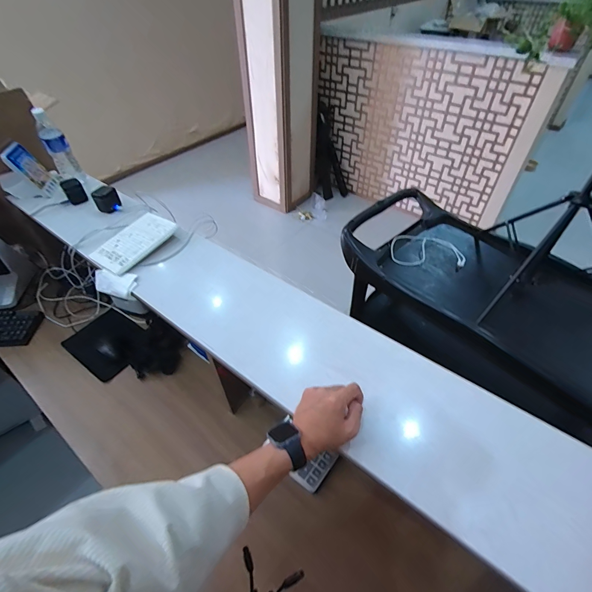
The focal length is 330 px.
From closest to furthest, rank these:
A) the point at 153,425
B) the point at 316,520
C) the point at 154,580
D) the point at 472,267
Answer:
the point at 154,580 < the point at 316,520 < the point at 153,425 < the point at 472,267

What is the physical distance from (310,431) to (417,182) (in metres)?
2.486

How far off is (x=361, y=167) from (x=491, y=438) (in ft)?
8.442

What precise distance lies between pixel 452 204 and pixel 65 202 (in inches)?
92.76

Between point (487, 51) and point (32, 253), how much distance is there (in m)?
2.452

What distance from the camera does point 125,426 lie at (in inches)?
34.52

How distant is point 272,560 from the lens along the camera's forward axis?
64.1cm

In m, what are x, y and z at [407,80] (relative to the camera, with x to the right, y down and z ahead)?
(0.740, -1.430, 2.205)

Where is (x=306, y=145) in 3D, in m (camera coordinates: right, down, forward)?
(0.085, -1.181, 2.604)

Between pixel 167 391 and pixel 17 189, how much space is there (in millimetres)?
724

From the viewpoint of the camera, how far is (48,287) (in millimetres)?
1112

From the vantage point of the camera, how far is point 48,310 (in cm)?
109.0

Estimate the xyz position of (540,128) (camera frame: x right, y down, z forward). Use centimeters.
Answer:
(138.2, -94.6, 187.8)

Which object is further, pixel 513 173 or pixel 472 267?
pixel 513 173

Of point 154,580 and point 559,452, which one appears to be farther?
point 559,452

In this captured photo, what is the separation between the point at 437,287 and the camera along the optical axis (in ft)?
3.514

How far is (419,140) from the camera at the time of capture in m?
2.356

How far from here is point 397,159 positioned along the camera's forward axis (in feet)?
8.301

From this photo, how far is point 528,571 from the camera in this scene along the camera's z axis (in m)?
0.406

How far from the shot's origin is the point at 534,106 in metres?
1.841

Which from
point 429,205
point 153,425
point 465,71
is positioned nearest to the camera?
point 153,425

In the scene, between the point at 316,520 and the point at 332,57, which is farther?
the point at 332,57

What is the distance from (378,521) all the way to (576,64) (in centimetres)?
221.1
